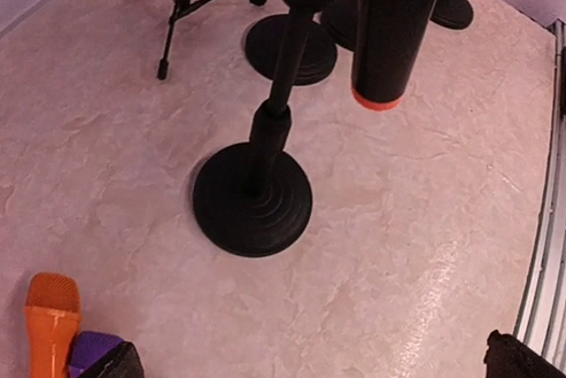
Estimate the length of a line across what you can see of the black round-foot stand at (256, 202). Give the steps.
Physical size ≈ 10.9 cm
Edges: (194, 186), (309, 216)
Size in the image = sqrt((309 - 194)^2 + (216 - 186)^2) = 119 px
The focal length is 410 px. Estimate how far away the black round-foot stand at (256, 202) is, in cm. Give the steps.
Distance = focal length * physical size / size in the image = 410 * 10.9 / 119 = 37.6 cm
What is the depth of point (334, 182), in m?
0.406
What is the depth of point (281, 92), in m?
0.239
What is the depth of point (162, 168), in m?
0.372
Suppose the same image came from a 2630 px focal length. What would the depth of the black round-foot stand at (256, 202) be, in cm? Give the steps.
Distance = focal length * physical size / size in the image = 2630 * 10.9 / 119 = 240.9 cm
